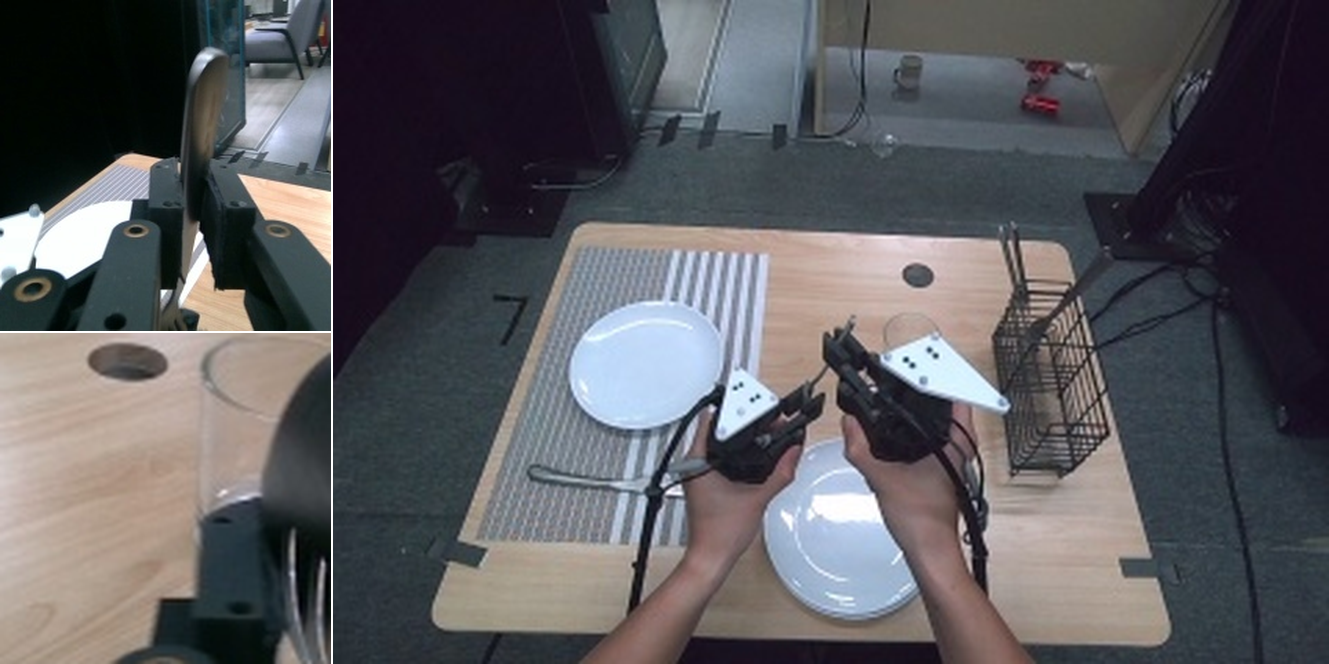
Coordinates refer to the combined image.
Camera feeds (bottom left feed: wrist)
Of the spot at (83, 511) and the spot at (126, 436), the one with the larger depth is the spot at (126, 436).
Along the camera's viewing axis, the spot at (64, 544) is 31.4 cm out.
From the viewpoint of this photo, the spot at (31, 475) is 35.1 cm away.
The distance from the spot at (323, 445) to the spot at (1, 527) is 24.5 cm.
A string stretched from the spot at (31, 475) to the spot at (260, 639) would measure 28.3 cm.
In camera coordinates, the spot at (323, 445) has a depth of 9.3 cm.
The estimated depth of the spot at (1, 527) from the camera is 32.0 cm.
